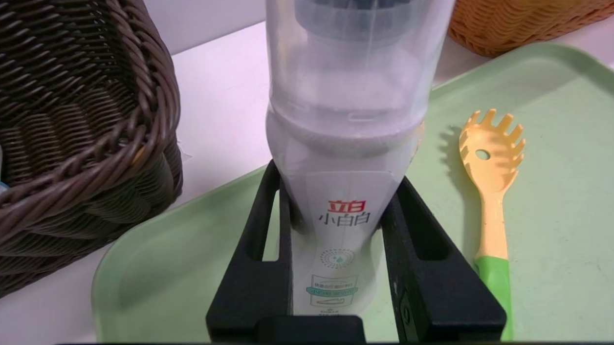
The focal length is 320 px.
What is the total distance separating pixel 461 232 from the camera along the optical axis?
0.620ft

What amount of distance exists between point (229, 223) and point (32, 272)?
0.115 m

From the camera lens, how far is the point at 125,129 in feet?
0.387

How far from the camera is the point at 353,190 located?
0.117 m

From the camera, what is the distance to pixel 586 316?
16.1 cm

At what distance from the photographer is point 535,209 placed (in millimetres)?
193

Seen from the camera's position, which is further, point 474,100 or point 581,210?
point 474,100

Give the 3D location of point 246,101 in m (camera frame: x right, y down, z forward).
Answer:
(-0.051, -0.059, 0.262)

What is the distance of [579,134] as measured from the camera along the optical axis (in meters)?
0.219

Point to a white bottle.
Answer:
[347, 94]

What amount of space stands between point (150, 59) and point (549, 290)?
233 millimetres

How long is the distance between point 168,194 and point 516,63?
0.283m

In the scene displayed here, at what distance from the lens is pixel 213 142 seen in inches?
9.50

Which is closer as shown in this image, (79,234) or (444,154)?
(79,234)

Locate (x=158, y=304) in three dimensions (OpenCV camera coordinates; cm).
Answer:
(-8.6, 7.6, 18.0)

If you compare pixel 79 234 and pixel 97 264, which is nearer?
pixel 79 234

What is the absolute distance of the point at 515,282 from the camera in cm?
17.2

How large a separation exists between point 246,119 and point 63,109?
0.148 metres
